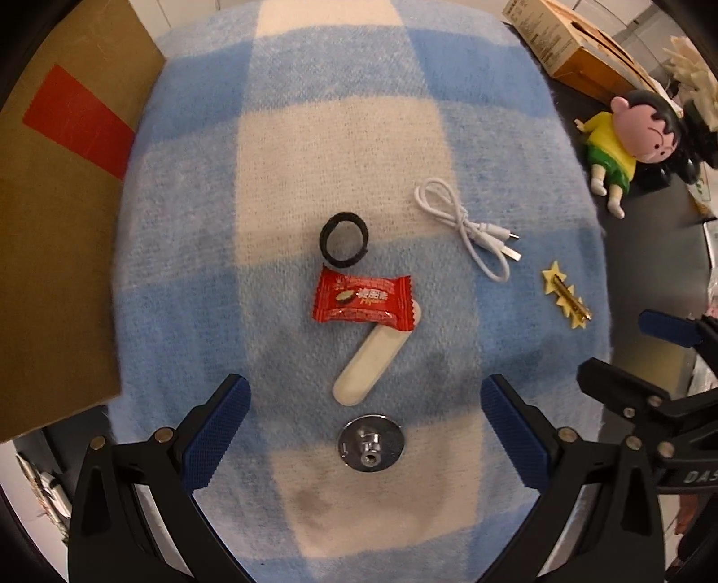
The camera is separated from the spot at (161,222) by 5.0in.
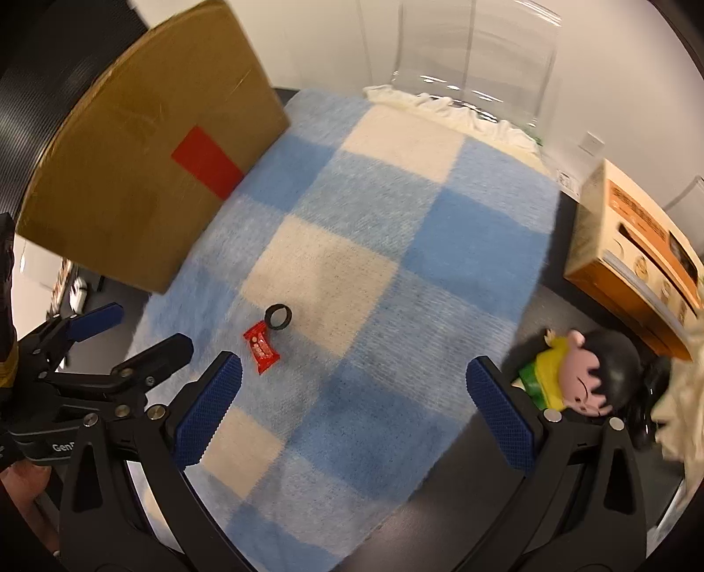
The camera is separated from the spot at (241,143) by 10.8in.
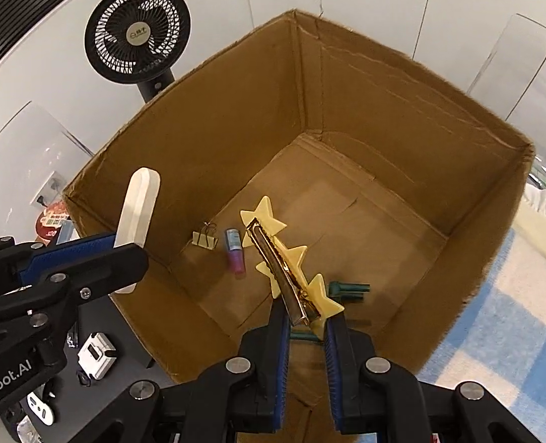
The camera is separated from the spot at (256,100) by 13.2in.
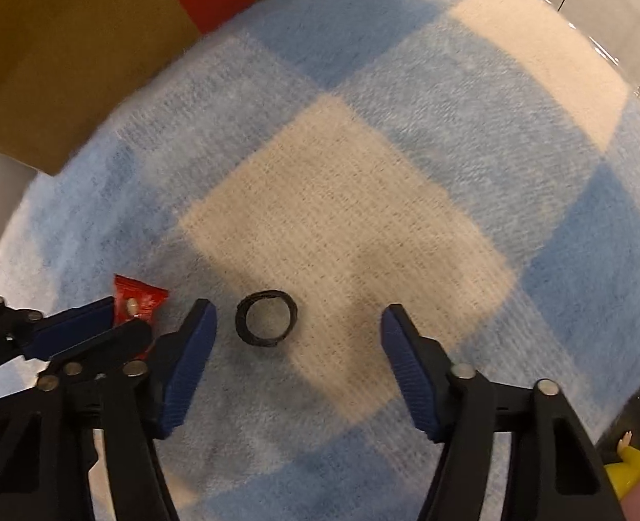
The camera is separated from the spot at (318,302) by 5.4in.
